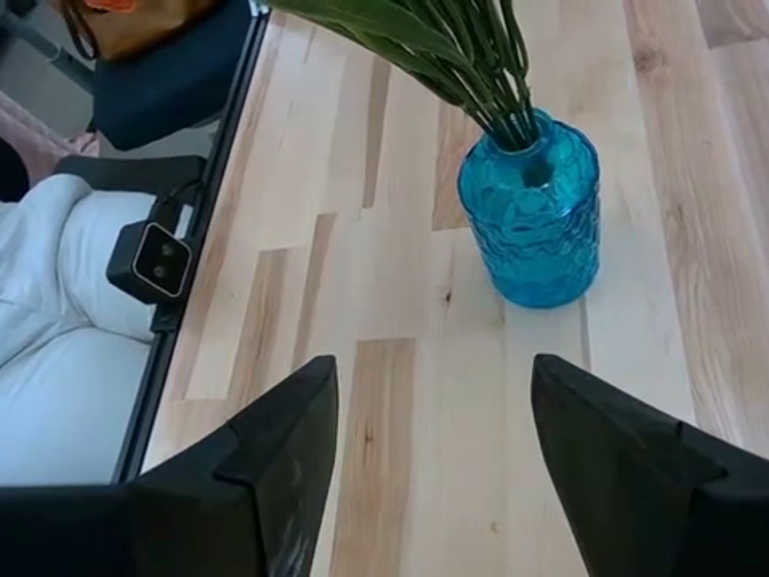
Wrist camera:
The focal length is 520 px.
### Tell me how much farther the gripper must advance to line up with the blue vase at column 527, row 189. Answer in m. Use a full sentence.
The gripper's remaining advance to be level with the blue vase at column 527, row 189 is 0.125 meters.

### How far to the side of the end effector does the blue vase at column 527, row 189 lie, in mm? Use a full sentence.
The left/right gap between the gripper fingers and the blue vase at column 527, row 189 measures 49 millimeters right.

